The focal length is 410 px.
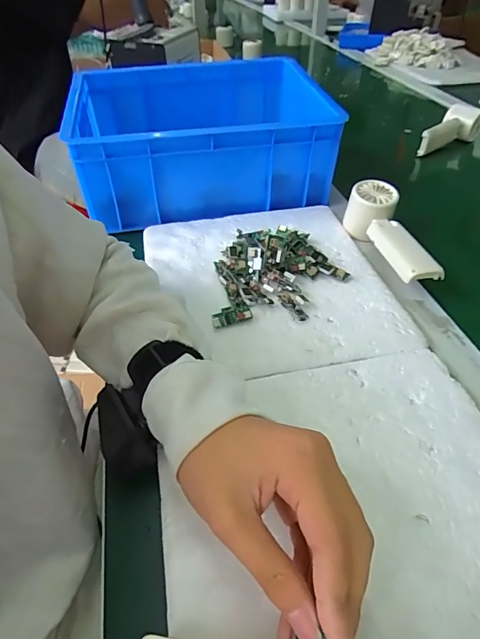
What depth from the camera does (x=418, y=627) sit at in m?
0.228

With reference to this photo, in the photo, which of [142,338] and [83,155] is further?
[83,155]

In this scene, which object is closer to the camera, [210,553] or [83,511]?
[210,553]

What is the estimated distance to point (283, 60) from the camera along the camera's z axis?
653 millimetres

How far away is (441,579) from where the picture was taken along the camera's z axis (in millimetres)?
246

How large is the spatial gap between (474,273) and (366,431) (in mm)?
804

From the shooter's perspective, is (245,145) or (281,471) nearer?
(281,471)

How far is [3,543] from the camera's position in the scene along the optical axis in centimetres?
27.7

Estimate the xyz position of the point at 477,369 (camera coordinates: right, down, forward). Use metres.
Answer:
(0.209, 0.044, 0.369)

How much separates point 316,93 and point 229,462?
0.520 meters

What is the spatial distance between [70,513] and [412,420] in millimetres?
267

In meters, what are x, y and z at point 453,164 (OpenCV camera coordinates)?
(0.409, -0.299, 0.802)

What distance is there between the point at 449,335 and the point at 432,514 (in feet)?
0.616

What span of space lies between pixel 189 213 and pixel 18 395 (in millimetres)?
351

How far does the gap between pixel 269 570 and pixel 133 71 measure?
2.247 ft

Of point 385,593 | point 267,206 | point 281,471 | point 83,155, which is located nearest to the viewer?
point 281,471

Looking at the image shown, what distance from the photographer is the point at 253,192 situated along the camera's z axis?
541mm

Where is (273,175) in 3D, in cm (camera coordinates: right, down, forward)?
(4.3, -18.5, 53.4)

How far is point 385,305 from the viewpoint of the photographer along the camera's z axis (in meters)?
0.415

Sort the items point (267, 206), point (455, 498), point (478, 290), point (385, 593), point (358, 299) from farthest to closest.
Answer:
1. point (478, 290)
2. point (267, 206)
3. point (358, 299)
4. point (455, 498)
5. point (385, 593)

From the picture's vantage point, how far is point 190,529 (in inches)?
10.57

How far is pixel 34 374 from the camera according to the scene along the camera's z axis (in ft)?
0.845

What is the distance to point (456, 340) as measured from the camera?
395 mm
